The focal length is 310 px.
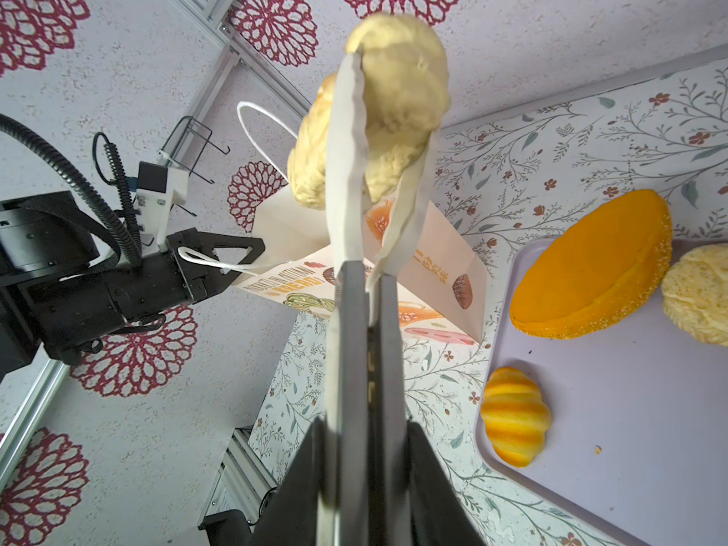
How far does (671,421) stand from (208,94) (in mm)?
823

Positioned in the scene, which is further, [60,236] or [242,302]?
[242,302]

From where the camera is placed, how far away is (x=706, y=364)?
0.880 ft

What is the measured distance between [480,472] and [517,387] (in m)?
0.110

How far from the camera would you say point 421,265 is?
1.098 feet

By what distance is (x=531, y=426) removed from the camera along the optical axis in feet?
1.017

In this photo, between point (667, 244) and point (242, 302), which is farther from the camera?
point (242, 302)

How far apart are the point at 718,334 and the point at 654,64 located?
0.373 meters

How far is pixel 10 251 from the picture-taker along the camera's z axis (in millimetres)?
232

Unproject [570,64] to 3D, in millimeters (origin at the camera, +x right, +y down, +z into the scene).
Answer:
(318, -300, 459)

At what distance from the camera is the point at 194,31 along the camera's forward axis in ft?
2.008

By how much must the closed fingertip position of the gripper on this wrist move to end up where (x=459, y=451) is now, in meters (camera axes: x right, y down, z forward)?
(0.119, 0.160, 0.290)

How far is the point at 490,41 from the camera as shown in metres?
0.473

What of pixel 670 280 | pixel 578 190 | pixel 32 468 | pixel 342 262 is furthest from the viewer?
pixel 32 468

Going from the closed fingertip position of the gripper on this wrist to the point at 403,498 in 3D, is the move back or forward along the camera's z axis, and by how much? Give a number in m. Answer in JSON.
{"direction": "back", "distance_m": 0.029}

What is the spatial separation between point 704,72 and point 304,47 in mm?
622

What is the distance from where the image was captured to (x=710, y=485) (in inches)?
9.61

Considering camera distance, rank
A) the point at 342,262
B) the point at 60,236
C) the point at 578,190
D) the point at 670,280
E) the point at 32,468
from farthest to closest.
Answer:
the point at 32,468 > the point at 578,190 > the point at 670,280 > the point at 60,236 > the point at 342,262

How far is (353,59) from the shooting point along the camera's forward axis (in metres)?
0.108

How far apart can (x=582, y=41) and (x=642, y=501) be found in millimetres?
526

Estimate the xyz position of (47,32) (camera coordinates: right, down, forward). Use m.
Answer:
(-0.504, -0.359, 0.482)

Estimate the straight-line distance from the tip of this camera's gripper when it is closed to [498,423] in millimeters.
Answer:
285

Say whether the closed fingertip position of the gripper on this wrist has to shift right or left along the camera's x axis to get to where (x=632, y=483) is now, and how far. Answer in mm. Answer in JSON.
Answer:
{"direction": "right", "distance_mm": 239}

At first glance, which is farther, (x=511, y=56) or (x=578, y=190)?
(x=511, y=56)

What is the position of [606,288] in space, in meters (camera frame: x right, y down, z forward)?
(0.227, 0.013, 0.284)

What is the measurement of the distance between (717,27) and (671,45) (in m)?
0.039

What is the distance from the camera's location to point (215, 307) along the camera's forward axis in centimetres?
69.0
